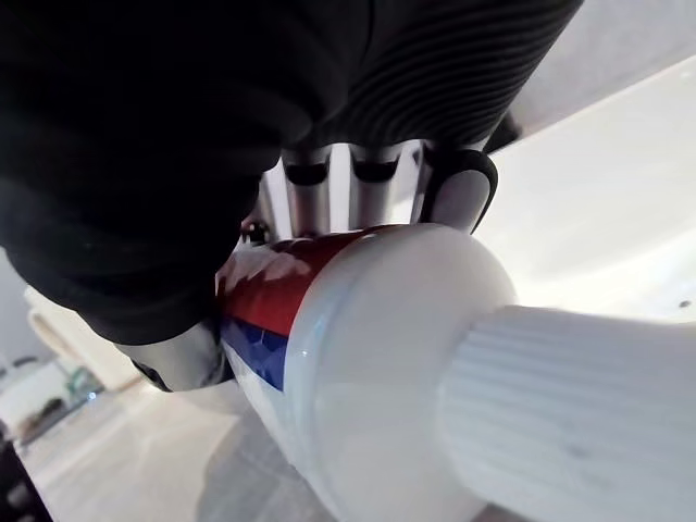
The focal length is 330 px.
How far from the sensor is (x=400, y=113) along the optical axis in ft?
0.254

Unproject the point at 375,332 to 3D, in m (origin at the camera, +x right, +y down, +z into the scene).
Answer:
(0.007, 0.010, 0.058)

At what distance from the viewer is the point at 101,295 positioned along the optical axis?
2.43 inches

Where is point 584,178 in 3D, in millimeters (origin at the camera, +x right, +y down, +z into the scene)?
(204, -79, 272)

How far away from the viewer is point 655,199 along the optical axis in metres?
0.244

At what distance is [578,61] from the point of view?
322 millimetres

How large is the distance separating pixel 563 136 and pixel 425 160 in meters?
0.252

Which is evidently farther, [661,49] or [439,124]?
[661,49]

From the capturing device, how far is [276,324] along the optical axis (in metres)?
0.068

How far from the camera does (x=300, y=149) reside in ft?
0.329

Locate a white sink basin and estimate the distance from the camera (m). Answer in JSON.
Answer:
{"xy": [620, 175], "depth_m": 0.257}

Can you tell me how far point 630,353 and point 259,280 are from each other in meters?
0.070

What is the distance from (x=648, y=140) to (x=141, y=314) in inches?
13.34

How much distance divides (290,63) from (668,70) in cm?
32.1

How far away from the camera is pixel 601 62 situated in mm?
312

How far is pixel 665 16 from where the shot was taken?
0.903 ft

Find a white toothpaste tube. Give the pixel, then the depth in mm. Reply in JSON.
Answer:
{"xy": [360, 349], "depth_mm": 57}

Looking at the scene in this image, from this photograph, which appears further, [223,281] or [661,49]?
[661,49]

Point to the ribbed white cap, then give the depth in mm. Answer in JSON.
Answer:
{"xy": [576, 414], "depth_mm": 47}

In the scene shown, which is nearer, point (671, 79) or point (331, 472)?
point (331, 472)
